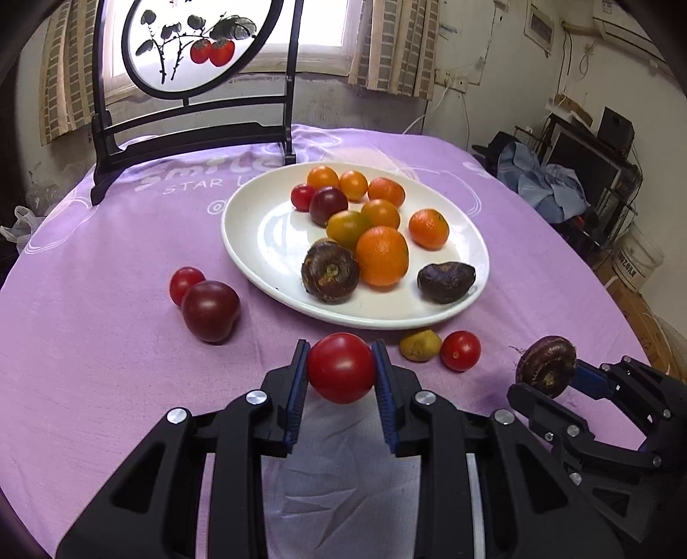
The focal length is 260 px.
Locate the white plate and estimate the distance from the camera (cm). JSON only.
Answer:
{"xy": [258, 241], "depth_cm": 23.1}

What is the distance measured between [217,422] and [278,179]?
27.4 cm

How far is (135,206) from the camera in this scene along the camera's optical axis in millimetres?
261

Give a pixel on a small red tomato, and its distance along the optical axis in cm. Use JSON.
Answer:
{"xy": [460, 351], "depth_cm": 16.3}

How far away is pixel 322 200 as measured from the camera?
0.244m

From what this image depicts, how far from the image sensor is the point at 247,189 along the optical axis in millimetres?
253

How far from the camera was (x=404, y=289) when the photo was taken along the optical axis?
21.7 centimetres

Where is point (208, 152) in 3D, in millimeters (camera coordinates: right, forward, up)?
(-237, 393, 237)

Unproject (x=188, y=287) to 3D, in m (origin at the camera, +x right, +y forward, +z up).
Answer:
(-0.111, 0.171, -0.003)

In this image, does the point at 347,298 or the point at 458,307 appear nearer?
the point at 458,307

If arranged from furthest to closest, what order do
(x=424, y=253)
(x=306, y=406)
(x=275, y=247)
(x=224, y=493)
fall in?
(x=424, y=253) > (x=275, y=247) > (x=306, y=406) > (x=224, y=493)

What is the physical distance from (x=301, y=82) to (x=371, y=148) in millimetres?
661

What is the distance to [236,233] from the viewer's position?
0.698 ft

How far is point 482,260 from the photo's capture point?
0.222m

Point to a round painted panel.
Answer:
[193, 43]

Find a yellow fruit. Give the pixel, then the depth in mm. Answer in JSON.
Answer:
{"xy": [420, 344], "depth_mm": 167}

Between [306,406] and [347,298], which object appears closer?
[306,406]

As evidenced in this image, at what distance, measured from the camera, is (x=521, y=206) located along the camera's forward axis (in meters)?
0.397

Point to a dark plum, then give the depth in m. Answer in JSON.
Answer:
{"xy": [211, 311], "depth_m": 0.151}

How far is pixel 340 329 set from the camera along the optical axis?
0.189m

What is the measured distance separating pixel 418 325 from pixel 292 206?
194 mm

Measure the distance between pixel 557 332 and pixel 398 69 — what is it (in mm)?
914
